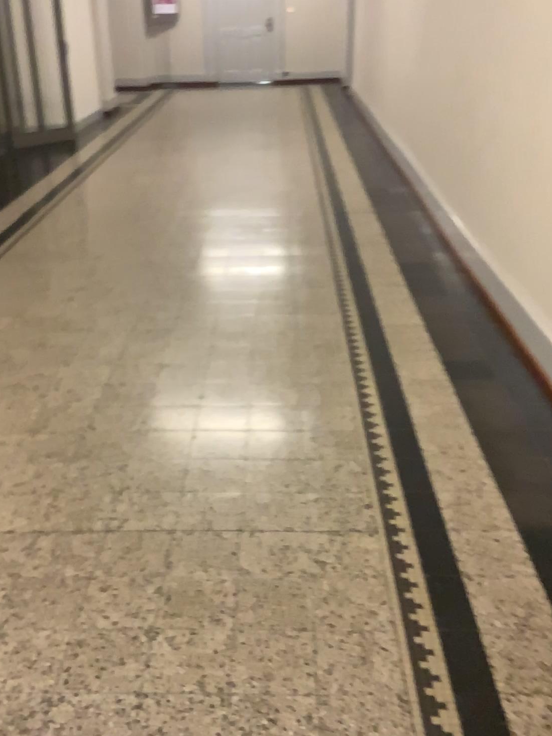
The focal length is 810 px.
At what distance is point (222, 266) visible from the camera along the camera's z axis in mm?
4629

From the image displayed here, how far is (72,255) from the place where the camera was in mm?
4872

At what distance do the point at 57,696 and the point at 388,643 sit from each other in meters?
0.78

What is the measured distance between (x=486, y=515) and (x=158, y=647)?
105 centimetres

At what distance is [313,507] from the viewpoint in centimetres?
247

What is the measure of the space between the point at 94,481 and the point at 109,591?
549 mm

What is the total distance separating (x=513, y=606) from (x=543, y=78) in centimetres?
249

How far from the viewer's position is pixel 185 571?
2.20 m

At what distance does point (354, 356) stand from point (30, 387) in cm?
136

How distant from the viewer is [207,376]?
3322mm

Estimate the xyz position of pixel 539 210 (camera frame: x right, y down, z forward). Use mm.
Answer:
(1167, -701, 3603)

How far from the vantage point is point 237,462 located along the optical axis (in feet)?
8.88

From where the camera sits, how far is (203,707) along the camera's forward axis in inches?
70.2

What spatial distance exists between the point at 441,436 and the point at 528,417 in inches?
14.1

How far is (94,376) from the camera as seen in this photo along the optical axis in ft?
10.9

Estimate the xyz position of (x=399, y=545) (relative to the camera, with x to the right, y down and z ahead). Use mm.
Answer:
(349, 500, 2298)

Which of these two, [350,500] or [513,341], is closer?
[350,500]

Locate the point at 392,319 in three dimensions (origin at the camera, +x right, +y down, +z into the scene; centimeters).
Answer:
(56, -23, 387)

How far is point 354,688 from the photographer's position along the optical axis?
6.03ft
